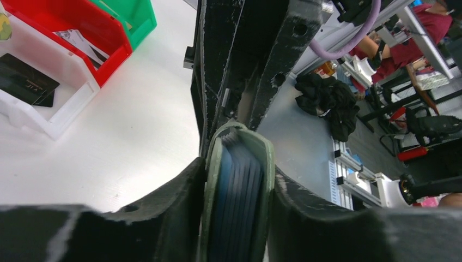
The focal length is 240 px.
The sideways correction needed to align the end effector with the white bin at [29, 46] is 33 centimetres to the left.
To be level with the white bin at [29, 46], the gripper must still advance 27 centimetres.
